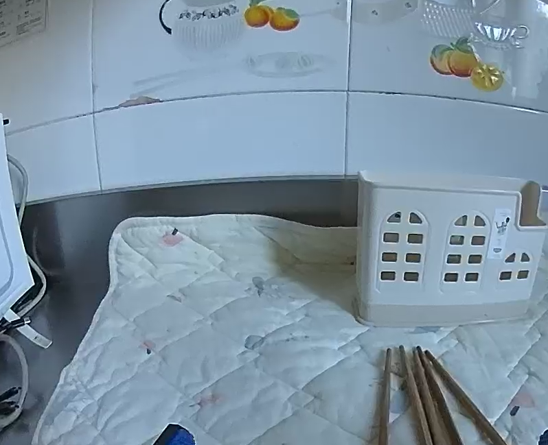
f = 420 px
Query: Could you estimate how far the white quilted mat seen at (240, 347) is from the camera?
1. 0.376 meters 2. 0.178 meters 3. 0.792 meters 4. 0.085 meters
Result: 1
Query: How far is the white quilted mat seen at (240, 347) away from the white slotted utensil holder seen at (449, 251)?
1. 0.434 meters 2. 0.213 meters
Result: 2
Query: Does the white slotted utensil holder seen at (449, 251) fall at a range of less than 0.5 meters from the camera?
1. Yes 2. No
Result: 1
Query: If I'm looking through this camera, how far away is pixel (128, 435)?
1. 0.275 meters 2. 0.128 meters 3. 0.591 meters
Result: 1
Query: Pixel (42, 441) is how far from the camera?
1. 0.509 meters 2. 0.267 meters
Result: 2
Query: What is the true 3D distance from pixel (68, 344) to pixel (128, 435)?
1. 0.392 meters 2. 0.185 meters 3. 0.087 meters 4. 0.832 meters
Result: 2
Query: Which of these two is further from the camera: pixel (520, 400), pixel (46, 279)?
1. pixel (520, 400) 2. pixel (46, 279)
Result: 2
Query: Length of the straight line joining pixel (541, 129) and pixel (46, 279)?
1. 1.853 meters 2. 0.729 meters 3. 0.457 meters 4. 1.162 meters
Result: 2
